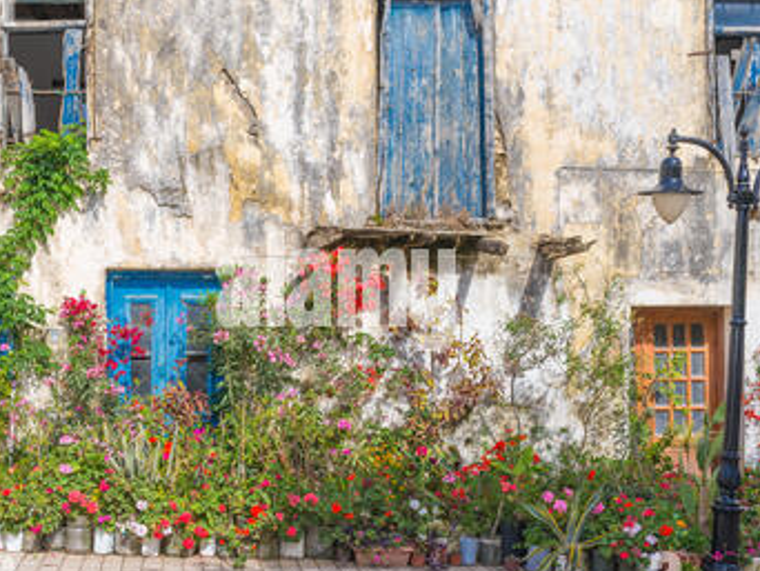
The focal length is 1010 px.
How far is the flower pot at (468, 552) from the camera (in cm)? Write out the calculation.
Edges: (469, 536), (469, 566)
True size: about 24.5 cm
Size in pixels = 566 - 536 = 30 px
Distance = focal length * true size / size in pixels = 1010 * 24.5 / 30 = 824.8 cm
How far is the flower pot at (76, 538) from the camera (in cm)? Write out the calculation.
Edges: (78, 519), (78, 554)
True size: about 27.3 cm
Size in pixels = 554 - 519 = 35 px
Distance = focal length * true size / size in pixels = 1010 * 27.3 / 35 = 787.8 cm
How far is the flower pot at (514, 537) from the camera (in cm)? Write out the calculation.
Edges: (512, 518), (512, 557)
True size: about 31.9 cm
Size in pixels = 557 - 518 = 39 px
Distance = focal length * true size / size in pixels = 1010 * 31.9 / 39 = 826.1 cm
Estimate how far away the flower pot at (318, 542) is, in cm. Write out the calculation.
Edges: (318, 526), (318, 559)
True size: about 26.0 cm
Size in pixels = 559 - 526 = 33 px
Distance = focal length * true size / size in pixels = 1010 * 26.0 / 33 = 795.8 cm
